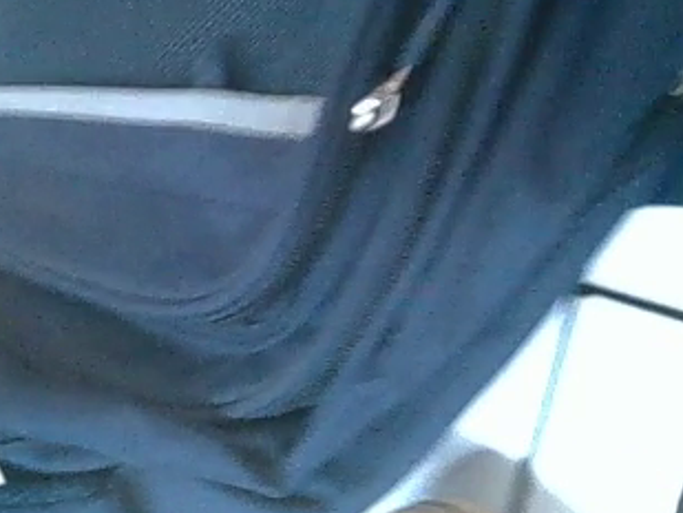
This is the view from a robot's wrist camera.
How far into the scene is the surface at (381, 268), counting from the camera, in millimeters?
202 mm
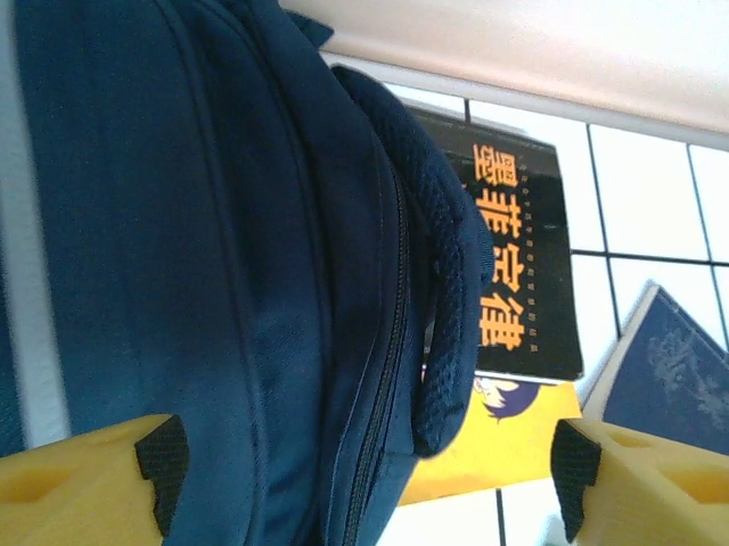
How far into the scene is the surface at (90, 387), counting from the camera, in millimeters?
127 mm
